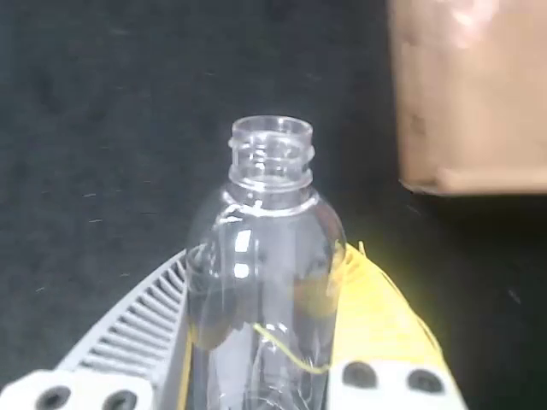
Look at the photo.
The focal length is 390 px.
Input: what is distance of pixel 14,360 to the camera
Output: Approx. 20cm.
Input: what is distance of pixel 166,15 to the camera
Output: Approx. 19cm.
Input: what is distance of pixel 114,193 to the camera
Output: Approx. 20cm.
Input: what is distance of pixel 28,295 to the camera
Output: Approx. 20cm.
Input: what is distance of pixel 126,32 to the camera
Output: Approx. 19cm.
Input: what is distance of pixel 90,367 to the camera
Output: Approx. 8cm.
